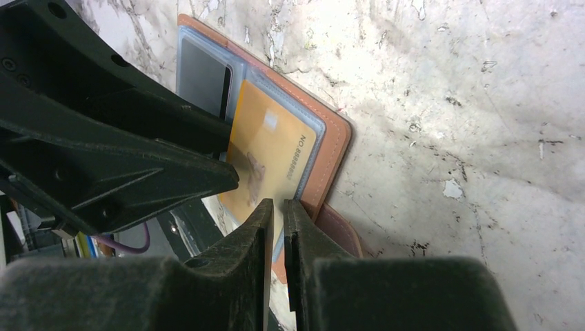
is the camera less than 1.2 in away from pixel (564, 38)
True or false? false
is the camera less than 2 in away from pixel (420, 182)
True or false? false
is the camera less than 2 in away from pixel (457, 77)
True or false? false
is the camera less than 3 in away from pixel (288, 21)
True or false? false
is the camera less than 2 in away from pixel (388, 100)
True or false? false
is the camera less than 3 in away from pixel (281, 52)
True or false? false
